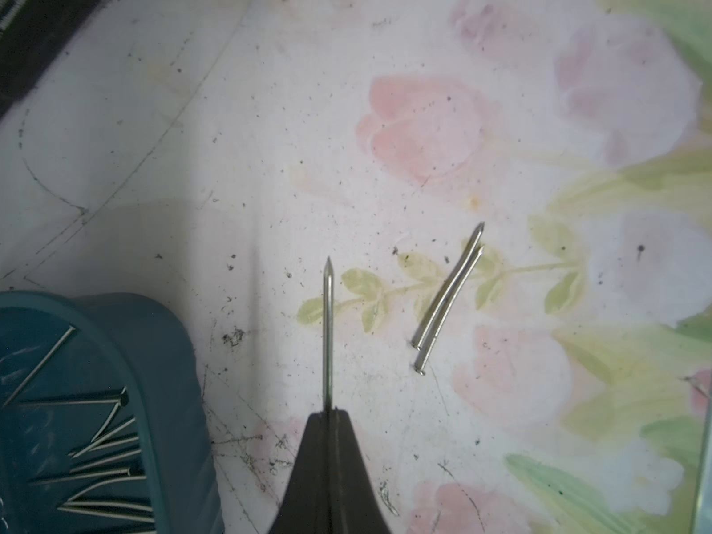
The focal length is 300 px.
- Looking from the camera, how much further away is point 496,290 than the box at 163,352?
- About 4.5 centimetres.
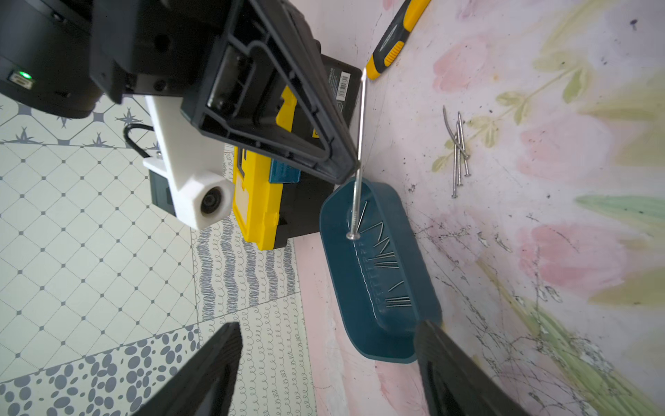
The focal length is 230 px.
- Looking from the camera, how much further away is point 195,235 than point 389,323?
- About 20.2 centimetres.
